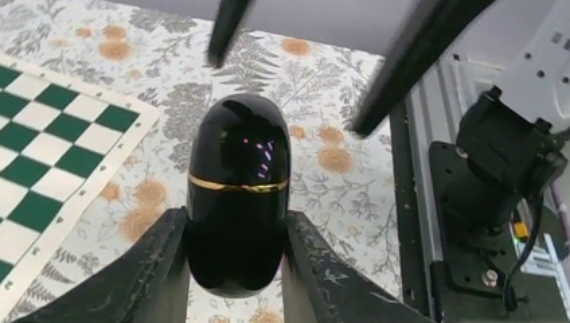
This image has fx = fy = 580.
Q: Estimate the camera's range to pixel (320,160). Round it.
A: 63 centimetres.
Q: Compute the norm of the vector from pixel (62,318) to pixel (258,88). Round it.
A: 63 centimetres.
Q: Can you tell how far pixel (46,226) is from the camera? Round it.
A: 49 centimetres.
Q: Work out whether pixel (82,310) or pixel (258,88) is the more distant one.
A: Pixel (258,88).
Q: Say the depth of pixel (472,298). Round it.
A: 53 centimetres.
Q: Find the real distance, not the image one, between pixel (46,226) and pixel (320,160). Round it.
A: 29 centimetres.
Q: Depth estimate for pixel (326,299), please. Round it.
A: 9 centimetres.
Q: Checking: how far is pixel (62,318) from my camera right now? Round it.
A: 8 centimetres.
